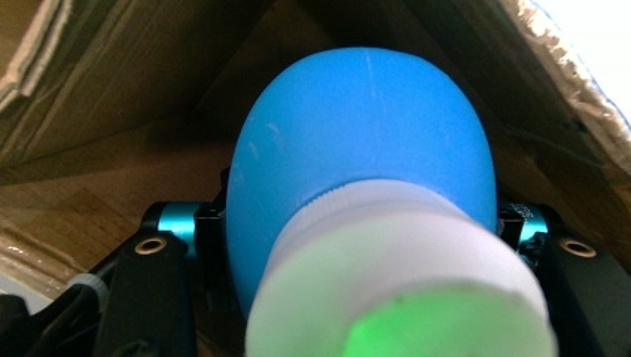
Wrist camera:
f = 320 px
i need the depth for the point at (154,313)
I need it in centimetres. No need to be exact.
Around 5 cm.

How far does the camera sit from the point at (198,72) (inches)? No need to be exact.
It's 6 in away.

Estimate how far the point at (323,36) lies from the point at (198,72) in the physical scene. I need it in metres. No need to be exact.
That's roughly 0.08 m.

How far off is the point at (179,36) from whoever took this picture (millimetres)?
Looks like 107 mm.

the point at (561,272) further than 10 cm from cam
No

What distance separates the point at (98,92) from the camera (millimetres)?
85 mm.

